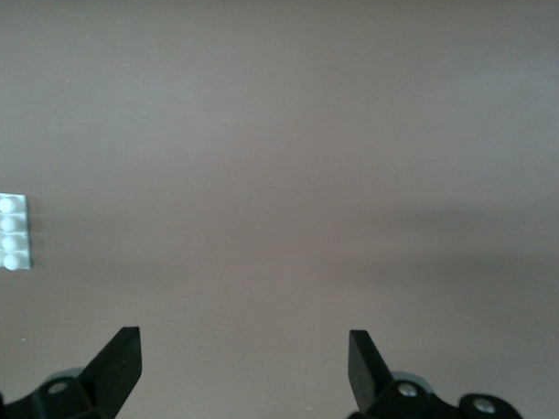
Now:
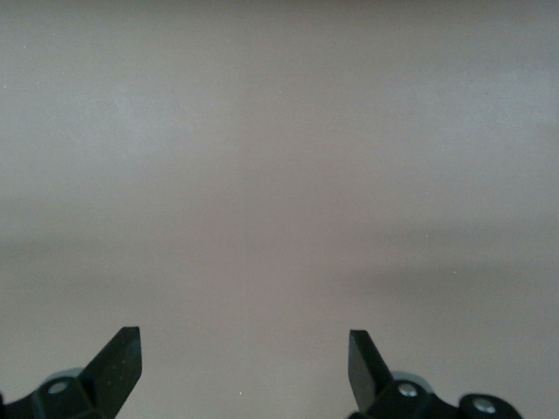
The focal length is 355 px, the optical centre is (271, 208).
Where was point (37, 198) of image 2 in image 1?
[99, 197]
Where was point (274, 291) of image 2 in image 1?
[350, 301]
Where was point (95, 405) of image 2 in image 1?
on the gripper
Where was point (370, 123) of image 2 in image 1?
[471, 114]
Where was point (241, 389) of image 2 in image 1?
[310, 402]
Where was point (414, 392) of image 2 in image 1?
on the gripper
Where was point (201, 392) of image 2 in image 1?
[268, 403]
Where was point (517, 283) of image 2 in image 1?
out of view
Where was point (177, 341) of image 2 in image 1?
[244, 350]
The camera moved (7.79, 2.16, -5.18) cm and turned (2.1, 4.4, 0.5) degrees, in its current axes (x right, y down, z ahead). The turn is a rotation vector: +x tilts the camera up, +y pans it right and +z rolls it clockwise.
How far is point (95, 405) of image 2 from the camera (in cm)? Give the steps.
Same point in image 1: it moves with the camera, so can't triangulate
Depth ≈ 11.5 cm
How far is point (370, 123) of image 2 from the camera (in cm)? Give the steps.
Same point in image 1: (471, 114)
Lens distortion: small
Without the rotation = (471, 114) rotated by (-2.1, -4.4, -0.5) degrees = (434, 130)
Disparity in x = 434 − 370 = 64 px
Pixels from centre = 434 − 271 = 163 px
Depth = (focal length × move right − pixels from centre × move ahead) ÷ disparity = (355 × 7.79 − 163 × (-5.18)) ÷ 64 = (2765.45 − (-844.34)) ÷ 64 = 3609.79 ÷ 64 = 56.4 cm
